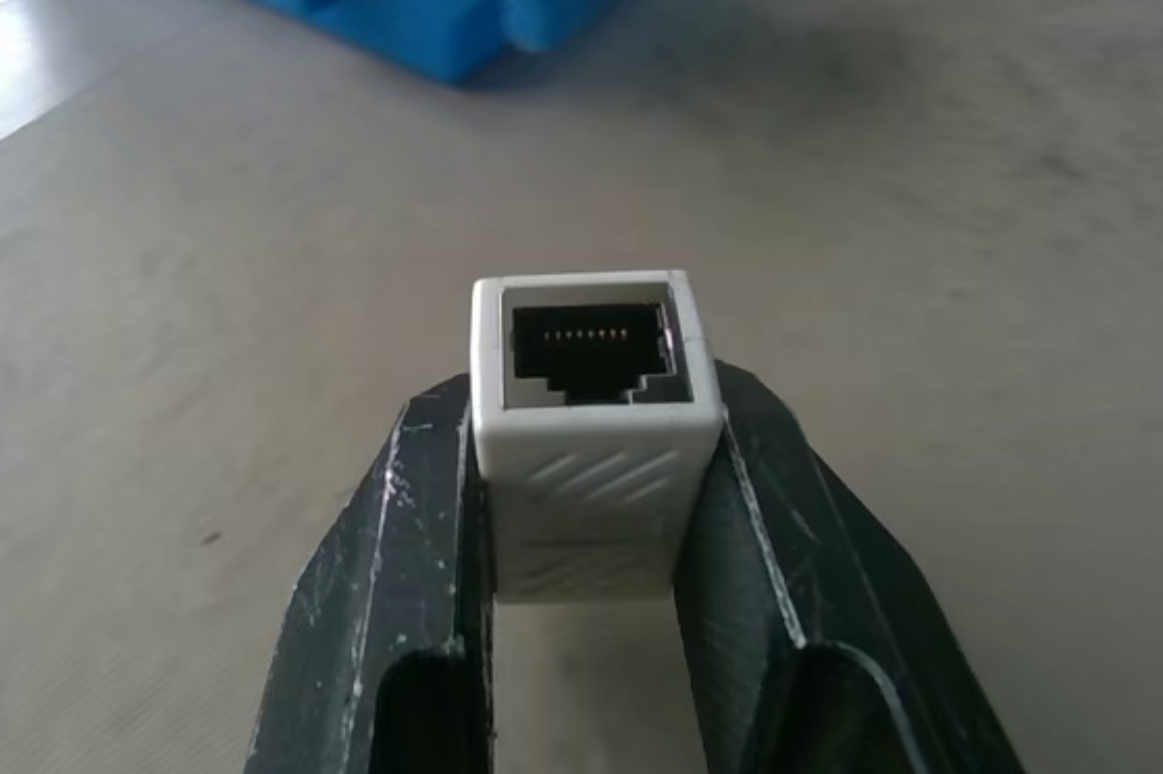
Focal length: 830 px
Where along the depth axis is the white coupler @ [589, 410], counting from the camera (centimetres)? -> About 7.0 centimetres.
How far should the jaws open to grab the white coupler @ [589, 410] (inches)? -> Just about 0.8 inches.
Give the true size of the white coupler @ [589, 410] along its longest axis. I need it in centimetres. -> Somewhere around 3.3 centimetres.
